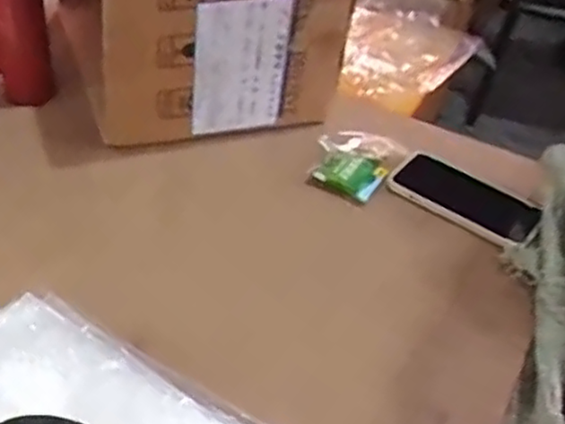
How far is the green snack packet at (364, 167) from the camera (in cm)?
82.1
